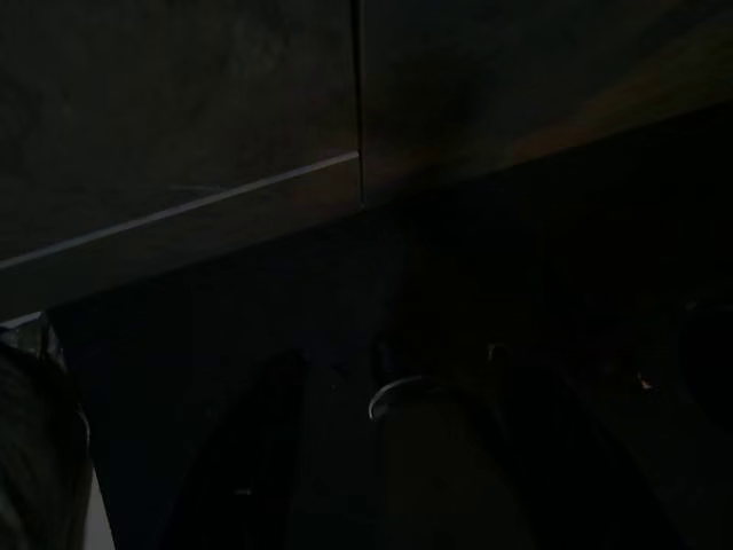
how much behind the point at (x=385, y=85) is the point at (x=71, y=511)
(in centimetres)
Answer:
34.9 centimeters
Along the viewing direction, how far away is the point at (x=72, y=222), in centimetres?
Answer:
30.9 centimeters
Give me the range from the camera to the point at (x=211, y=338). (in centimetres)
Answer:
62.9 centimeters
